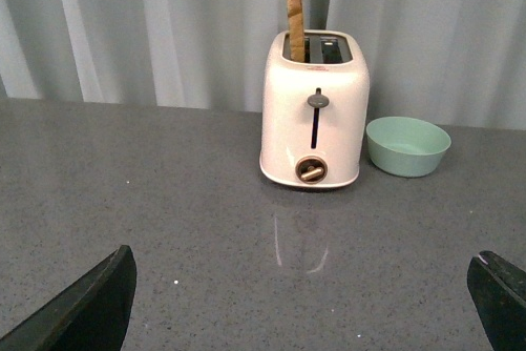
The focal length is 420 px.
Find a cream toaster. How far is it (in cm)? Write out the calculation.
Position in the image: (316, 98)
Opposite edges: (262, 106), (365, 112)
Size in pixels = √((365 − 262)² + (112 − 106)²) = 103 px
Actual size ≈ 12.5 cm
Depth = focal length × actual size / size in pixels = 420 × 12.5 / 103 = 51.0 cm
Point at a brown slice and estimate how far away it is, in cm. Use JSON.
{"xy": [295, 8], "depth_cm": 51.9}
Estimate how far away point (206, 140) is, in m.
0.688
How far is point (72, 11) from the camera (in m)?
0.694
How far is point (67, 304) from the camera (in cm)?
7.7
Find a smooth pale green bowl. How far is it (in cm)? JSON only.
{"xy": [404, 138], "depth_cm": 66.7}
